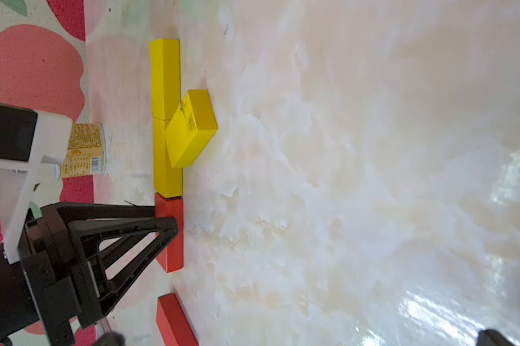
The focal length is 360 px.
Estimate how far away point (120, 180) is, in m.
0.500
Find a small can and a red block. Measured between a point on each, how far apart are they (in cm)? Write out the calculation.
Small can: at (88, 151), depth: about 53.9 cm
Red block: at (182, 345), depth: about 30.3 cm
Gap in the image plane: about 25.8 cm
Depth gap = 53.9 - 30.3 = 23.6 cm
Distance = sqrt(gap in the image plane^2 + depth gap^2) = sqrt(25.8^2 + 23.6^2) = 35.0 cm
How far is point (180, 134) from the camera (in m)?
0.271
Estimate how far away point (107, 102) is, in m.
0.529
